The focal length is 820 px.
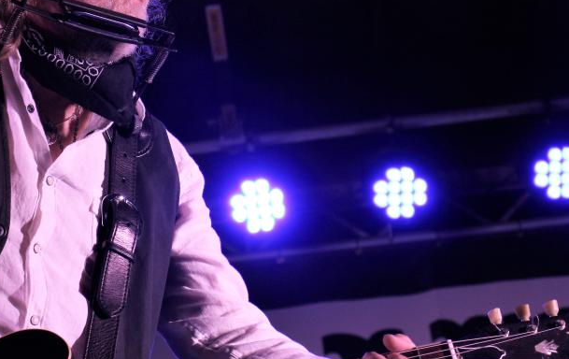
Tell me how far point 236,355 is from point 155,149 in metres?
0.72

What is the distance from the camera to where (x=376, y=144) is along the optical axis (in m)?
5.03

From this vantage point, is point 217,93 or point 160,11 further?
point 217,93

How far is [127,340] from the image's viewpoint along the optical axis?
234 cm

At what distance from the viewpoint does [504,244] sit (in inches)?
207

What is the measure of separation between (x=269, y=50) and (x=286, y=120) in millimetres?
505

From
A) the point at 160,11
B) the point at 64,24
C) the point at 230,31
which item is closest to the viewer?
the point at 64,24

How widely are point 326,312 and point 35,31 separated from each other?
3.24 metres

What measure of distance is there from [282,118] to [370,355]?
10.7ft

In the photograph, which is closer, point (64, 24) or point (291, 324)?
point (64, 24)

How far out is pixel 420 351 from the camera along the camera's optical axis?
7.25 ft

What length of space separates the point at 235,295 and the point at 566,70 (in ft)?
11.1

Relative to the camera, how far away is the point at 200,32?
192 inches

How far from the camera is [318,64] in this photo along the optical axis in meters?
5.09

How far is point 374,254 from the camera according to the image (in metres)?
5.22

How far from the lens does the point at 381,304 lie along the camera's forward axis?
205 inches

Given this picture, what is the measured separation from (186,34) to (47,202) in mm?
2848

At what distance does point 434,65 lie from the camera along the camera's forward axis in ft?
16.9

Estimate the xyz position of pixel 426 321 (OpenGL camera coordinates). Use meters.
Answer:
(0.87, -0.87, -5.17)

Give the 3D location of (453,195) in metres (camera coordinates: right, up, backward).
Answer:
(1.01, -0.10, -5.01)

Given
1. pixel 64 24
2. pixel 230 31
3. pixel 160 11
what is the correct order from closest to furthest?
pixel 64 24
pixel 160 11
pixel 230 31

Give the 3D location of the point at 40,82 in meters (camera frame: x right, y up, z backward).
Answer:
(-0.71, 0.28, -2.34)

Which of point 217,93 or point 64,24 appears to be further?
point 217,93
